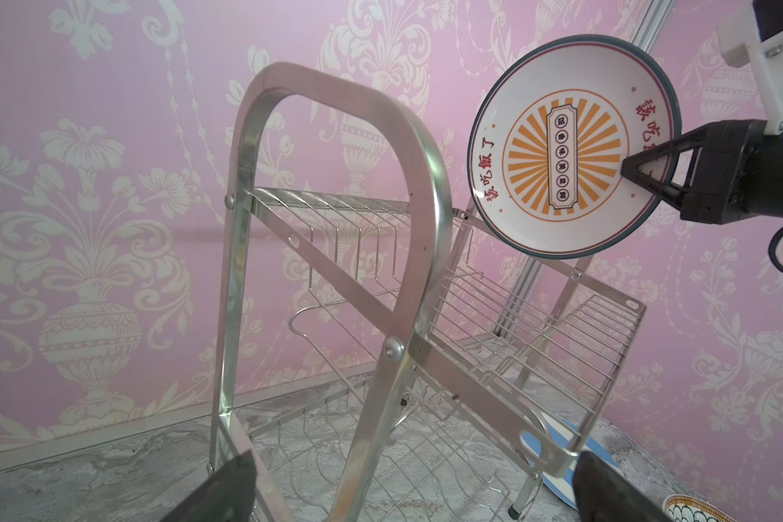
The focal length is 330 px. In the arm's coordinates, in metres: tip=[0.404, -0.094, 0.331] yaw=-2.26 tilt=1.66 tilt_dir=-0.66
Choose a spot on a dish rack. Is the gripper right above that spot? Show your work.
Dish rack: pixel (403, 467)
Where the gripper would land: below the image
Error right in the image ≈ 0.084 m
Error up in the image ≈ 0.283 m
Image right, in the arm's axes = (cos(yaw), sin(yaw)) = (cos(-2.26), sin(-2.26)) = (-0.636, -0.772)
Image up, in the arm's axes = (-sin(yaw), cos(yaw)) = (0.772, -0.636)
Move = error right × image right + error up × image up = 0.084 × (-0.636, -0.772) + 0.283 × (0.772, -0.636) = (0.165, -0.245) m
New position = tip + move = (0.404, -0.094) + (0.165, -0.245) = (0.569, -0.339) m
Length of the move = √(0.165² + (-0.245)²) = 0.295 m
Lined up (within 0.02 m)? 0.295 ≥ 0.02, so no
